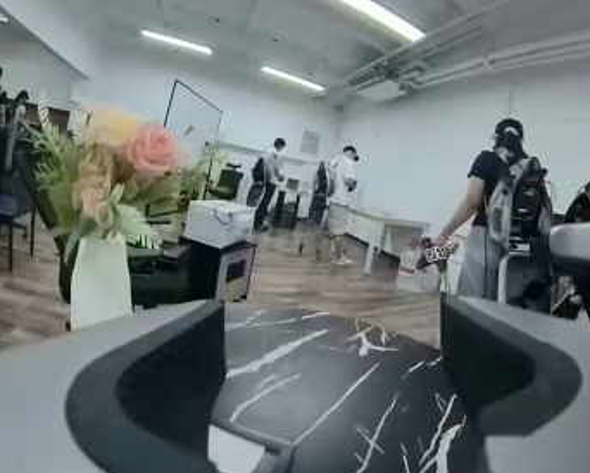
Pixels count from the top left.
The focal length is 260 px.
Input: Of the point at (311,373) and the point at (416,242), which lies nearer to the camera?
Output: the point at (311,373)
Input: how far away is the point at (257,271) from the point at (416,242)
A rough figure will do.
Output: 6 ft
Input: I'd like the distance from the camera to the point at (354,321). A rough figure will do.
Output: 2 ft
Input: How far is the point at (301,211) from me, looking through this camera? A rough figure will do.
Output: 18 ft
